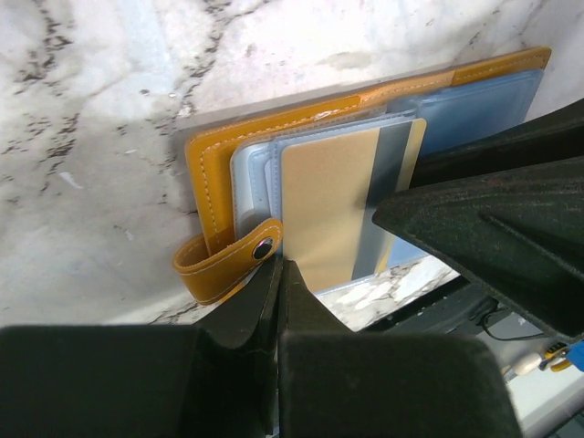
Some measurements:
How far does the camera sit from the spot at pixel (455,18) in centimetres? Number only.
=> 12.2
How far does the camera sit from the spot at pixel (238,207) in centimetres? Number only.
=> 11.9
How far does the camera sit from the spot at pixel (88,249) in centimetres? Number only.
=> 11.1
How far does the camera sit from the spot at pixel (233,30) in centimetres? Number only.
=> 9.1
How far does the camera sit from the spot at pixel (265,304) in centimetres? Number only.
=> 9.3
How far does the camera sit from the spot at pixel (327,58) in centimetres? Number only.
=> 10.8
